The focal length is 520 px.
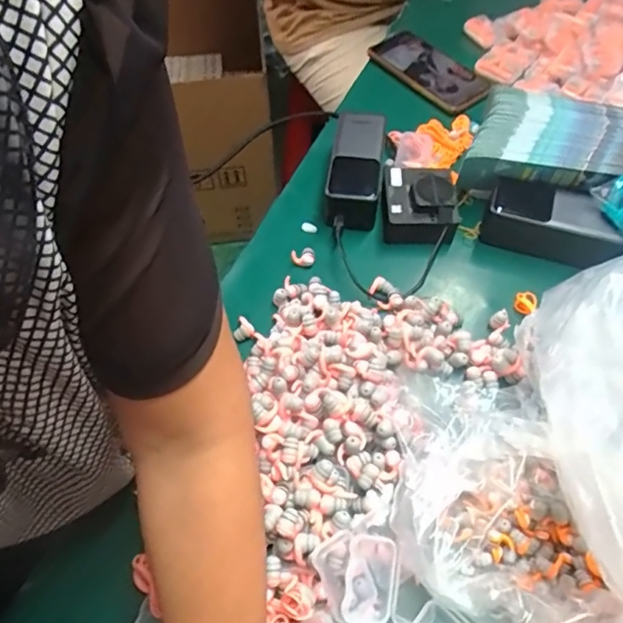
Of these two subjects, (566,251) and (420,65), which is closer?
(566,251)

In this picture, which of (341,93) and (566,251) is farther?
(341,93)

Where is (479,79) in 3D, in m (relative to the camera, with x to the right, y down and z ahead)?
(0.211, -0.291, 0.657)

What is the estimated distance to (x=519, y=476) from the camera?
381 millimetres

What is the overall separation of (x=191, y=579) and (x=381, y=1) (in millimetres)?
989

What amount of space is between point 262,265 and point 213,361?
10.13 inches

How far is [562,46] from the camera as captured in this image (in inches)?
24.80

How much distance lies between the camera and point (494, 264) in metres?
0.532

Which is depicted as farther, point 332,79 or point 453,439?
point 332,79

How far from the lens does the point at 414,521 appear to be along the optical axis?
0.347 metres

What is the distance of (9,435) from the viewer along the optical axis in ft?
0.878

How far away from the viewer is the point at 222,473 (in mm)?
289

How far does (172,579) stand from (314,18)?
1027mm

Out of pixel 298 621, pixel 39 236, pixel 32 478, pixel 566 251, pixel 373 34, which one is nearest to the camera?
pixel 39 236

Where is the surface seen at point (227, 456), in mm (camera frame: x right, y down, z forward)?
(-47, 81, 291)

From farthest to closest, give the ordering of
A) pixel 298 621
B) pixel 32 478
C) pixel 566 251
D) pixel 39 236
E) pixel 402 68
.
1. pixel 402 68
2. pixel 566 251
3. pixel 298 621
4. pixel 32 478
5. pixel 39 236

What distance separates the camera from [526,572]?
14.54 inches

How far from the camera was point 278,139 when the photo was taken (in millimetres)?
1513

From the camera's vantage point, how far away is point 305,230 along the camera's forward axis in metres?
0.563

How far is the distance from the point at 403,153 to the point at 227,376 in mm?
413

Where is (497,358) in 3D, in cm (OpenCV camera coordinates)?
(16.3, 4.2, 46.0)

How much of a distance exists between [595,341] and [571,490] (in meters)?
0.099

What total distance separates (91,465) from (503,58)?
0.661m
